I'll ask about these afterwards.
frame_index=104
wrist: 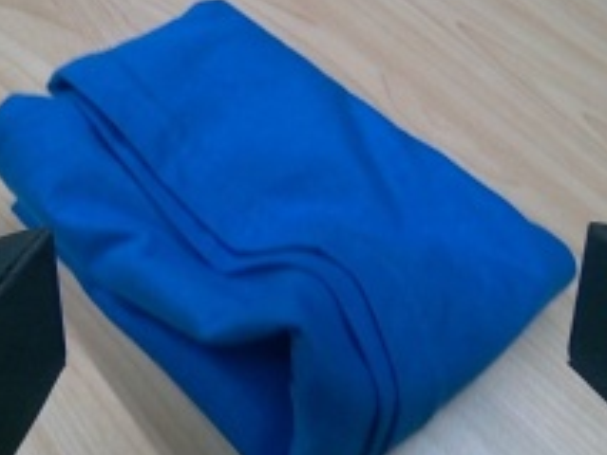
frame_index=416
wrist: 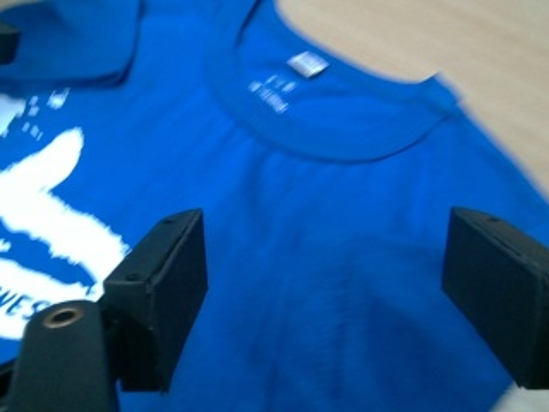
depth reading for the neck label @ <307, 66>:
194 millimetres
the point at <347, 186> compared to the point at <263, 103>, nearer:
The point at <347, 186>
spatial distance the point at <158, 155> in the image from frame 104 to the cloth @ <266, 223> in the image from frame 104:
40 millimetres
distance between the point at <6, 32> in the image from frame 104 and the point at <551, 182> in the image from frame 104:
243 millimetres
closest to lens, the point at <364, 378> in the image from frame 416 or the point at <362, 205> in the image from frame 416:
The point at <364, 378> in the image from frame 416
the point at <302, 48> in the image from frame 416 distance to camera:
201 millimetres
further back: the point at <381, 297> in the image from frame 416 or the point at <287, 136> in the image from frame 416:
The point at <287, 136> in the image from frame 416
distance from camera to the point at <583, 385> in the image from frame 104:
213 millimetres
